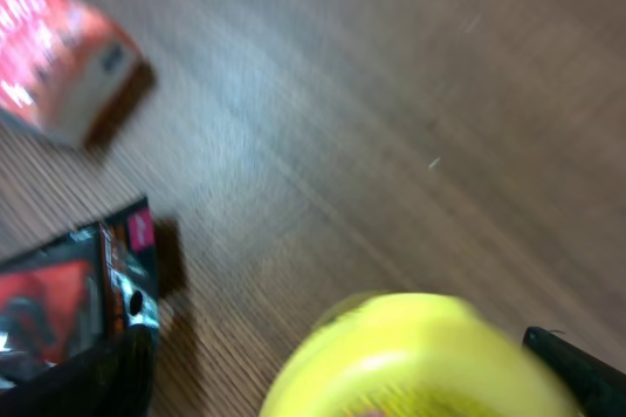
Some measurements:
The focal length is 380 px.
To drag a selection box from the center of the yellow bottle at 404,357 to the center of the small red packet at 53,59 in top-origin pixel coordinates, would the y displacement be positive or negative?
Negative.
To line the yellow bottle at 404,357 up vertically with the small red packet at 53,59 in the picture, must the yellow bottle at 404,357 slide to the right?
No.
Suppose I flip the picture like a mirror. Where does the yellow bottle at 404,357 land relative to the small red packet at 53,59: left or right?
Left.
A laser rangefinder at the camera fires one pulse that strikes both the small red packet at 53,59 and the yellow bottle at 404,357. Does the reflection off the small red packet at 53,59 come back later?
Yes.
